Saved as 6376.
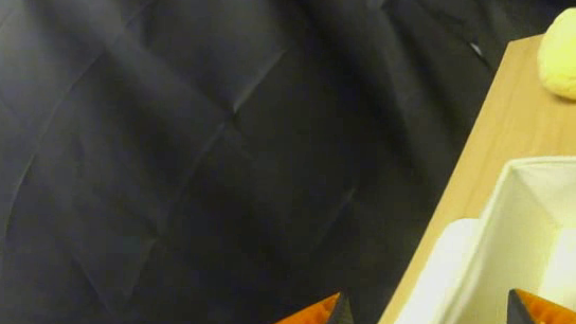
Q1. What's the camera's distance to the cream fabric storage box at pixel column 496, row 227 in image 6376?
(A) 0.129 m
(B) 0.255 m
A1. B

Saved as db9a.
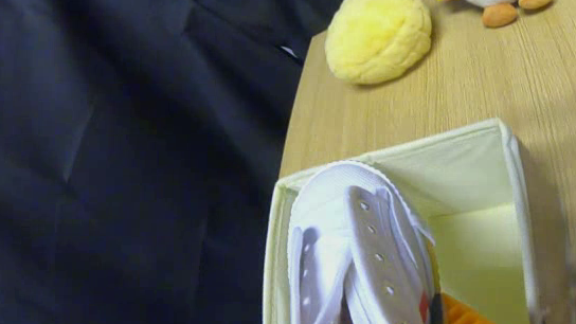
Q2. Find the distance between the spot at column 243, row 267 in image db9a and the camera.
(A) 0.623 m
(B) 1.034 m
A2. B

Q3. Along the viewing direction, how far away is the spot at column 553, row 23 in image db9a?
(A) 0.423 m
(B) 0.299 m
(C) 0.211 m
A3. B

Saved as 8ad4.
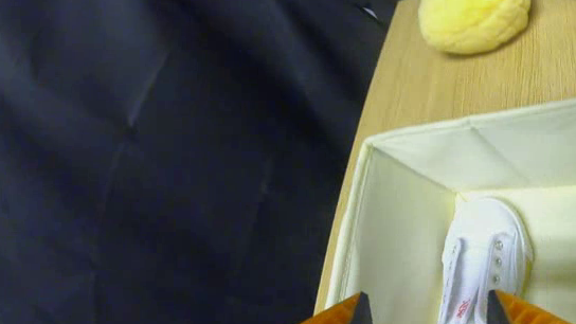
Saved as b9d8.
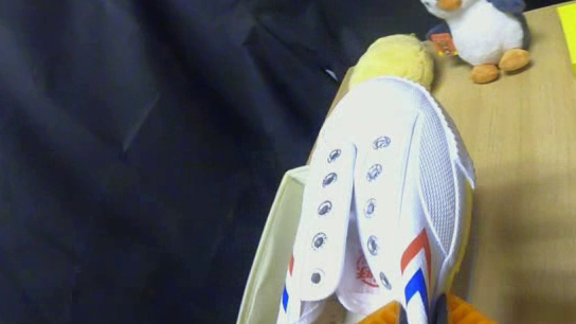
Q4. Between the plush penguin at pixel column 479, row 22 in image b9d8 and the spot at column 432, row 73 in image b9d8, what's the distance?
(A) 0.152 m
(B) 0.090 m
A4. A

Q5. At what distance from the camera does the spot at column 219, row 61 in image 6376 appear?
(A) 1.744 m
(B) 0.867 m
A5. B

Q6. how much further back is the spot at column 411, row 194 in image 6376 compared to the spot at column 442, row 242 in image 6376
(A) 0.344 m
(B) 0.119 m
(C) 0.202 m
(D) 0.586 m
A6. D

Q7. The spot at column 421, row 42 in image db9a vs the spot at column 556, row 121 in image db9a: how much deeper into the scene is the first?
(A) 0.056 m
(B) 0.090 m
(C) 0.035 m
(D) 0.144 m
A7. D

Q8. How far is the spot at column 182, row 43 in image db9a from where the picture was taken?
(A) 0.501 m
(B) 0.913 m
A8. B

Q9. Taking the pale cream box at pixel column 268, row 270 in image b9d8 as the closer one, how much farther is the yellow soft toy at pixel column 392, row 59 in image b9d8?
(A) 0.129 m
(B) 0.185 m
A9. A

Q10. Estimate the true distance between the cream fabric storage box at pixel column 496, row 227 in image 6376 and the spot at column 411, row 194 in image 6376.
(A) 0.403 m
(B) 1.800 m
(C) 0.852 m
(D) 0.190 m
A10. C

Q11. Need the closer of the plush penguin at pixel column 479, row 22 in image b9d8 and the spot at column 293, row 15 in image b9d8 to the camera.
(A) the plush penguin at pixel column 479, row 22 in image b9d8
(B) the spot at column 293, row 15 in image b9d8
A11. A

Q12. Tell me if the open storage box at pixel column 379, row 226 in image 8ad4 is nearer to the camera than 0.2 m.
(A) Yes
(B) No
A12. B

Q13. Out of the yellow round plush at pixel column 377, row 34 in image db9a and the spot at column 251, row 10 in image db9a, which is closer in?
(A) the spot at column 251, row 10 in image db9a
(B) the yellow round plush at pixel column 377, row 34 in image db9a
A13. B

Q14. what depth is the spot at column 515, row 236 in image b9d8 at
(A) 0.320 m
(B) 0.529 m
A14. A

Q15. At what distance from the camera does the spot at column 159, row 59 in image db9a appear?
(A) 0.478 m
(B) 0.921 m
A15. B

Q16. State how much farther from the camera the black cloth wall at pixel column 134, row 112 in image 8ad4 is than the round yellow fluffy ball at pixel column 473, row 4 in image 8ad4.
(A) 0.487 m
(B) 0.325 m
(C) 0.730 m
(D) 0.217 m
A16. A

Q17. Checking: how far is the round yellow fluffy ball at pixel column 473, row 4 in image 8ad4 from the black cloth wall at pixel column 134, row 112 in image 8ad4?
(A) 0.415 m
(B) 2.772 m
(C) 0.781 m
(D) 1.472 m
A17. C

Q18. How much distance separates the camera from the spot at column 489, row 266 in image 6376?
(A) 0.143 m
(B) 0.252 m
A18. B

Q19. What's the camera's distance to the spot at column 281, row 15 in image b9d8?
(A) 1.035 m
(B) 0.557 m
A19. A

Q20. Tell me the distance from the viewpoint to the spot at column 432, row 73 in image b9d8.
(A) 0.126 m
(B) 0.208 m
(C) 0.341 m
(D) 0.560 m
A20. D

